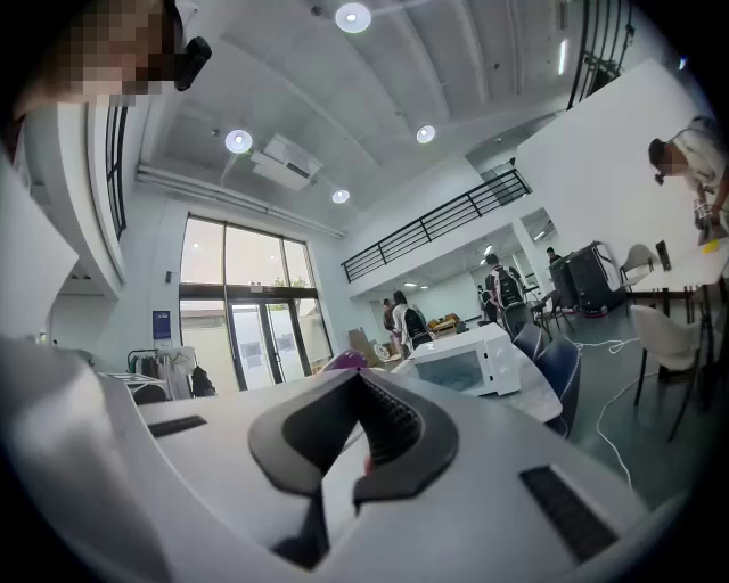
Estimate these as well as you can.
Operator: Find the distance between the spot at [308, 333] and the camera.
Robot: 454 cm.
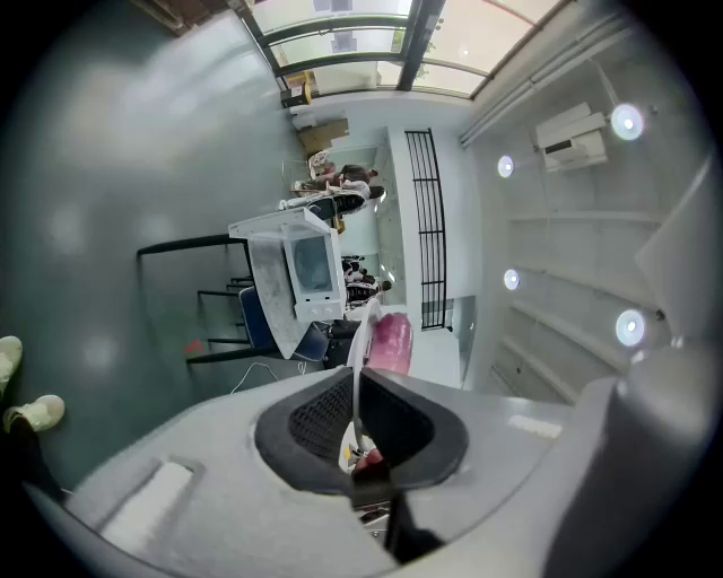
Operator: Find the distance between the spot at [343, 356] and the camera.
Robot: 381 cm.
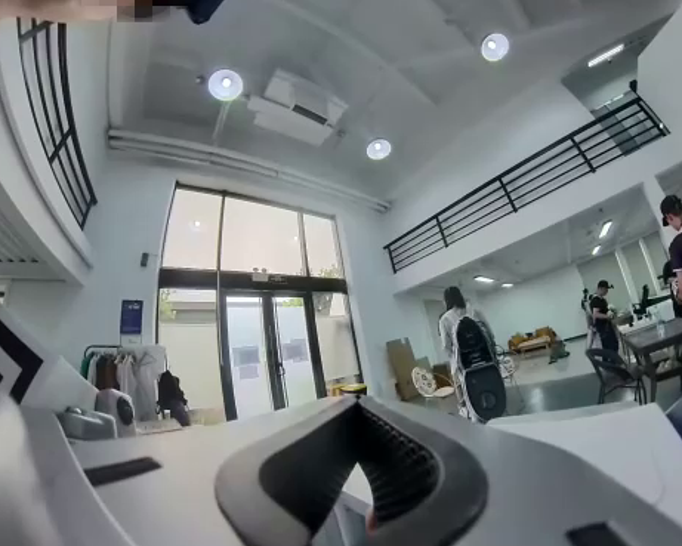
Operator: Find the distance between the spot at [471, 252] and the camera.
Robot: 397 cm.
